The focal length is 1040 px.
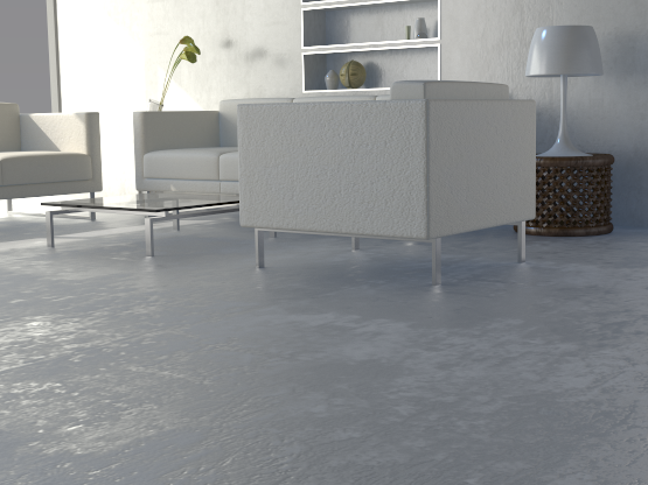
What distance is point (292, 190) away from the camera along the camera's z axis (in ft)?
11.6

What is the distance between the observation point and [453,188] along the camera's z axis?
131 inches

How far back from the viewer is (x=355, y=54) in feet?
19.8

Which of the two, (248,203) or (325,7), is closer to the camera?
(248,203)

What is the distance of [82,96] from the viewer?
7.25 meters

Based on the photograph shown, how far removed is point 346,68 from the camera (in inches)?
233

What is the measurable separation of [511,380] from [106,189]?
5.46 m

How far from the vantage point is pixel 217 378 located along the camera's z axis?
2187mm

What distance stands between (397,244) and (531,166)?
831 millimetres

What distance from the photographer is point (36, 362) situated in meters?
2.37

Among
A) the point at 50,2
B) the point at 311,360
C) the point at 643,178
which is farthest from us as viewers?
the point at 50,2

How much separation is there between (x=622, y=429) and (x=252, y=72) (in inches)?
188

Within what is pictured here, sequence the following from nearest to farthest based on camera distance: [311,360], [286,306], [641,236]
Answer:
[311,360] → [286,306] → [641,236]

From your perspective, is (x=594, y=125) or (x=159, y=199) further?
(x=594, y=125)

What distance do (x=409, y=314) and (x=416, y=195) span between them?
20.9 inches

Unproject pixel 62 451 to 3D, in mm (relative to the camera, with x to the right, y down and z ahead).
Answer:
(-433, 347, 1722)

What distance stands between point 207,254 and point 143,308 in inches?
46.1

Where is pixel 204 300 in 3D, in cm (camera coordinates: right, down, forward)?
(-36, 17, 313)

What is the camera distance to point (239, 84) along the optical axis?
6.34 metres

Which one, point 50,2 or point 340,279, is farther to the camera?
point 50,2

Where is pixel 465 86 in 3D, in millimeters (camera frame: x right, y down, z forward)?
(476, -525, 3482)

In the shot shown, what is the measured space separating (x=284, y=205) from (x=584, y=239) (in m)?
1.53

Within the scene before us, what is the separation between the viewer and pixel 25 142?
19.8ft
